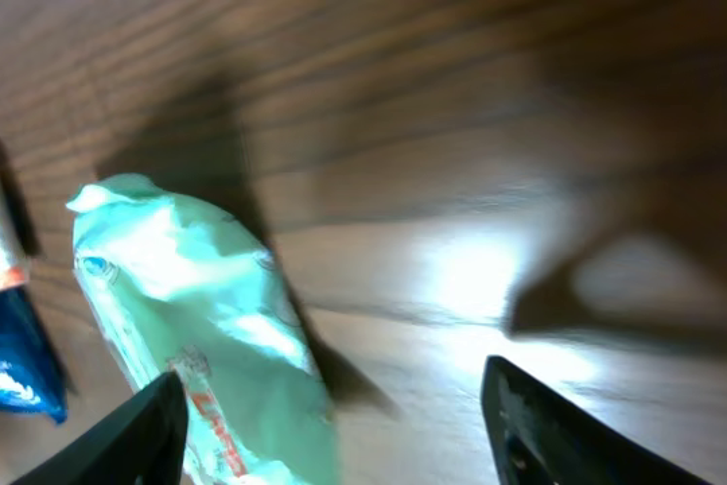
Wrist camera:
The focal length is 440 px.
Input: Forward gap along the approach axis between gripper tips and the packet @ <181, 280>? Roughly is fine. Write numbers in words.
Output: three centimetres
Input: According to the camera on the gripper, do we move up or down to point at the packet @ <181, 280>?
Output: up
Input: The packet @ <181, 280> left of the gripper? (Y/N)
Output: Y
